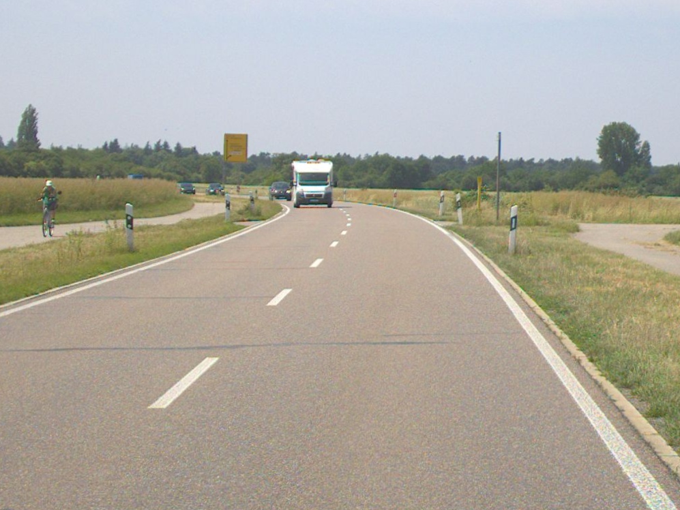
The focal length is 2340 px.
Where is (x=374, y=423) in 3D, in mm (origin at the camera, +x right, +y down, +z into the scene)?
(208, 1012, 14137)

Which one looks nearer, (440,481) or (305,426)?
(440,481)

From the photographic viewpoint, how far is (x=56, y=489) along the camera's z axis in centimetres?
1121

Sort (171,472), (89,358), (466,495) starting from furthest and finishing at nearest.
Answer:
(89,358) → (171,472) → (466,495)

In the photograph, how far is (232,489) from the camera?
446 inches

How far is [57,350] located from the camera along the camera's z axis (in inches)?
782

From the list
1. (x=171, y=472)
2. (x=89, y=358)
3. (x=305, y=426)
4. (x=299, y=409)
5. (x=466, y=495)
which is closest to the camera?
(x=466, y=495)

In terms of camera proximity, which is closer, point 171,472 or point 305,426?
point 171,472

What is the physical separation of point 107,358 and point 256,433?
560 cm

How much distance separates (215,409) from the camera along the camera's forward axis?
15064 mm

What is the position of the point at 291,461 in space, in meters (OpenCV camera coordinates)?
(-0.25, 1.08, 12.33)

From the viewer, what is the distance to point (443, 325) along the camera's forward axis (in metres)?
23.1

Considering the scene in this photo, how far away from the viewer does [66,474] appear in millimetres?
11868

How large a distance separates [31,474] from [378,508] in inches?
84.5

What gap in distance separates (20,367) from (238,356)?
1849 millimetres

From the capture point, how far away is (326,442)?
13204mm

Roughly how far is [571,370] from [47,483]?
7223 millimetres

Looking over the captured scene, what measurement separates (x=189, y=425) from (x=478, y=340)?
23.6 ft

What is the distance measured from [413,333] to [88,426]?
318 inches

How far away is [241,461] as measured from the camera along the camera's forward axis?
40.7 ft

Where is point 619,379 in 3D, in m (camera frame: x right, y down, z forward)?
(2.09, 0.92, 17.42)

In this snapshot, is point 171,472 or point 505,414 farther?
point 505,414

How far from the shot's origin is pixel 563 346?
20378 millimetres
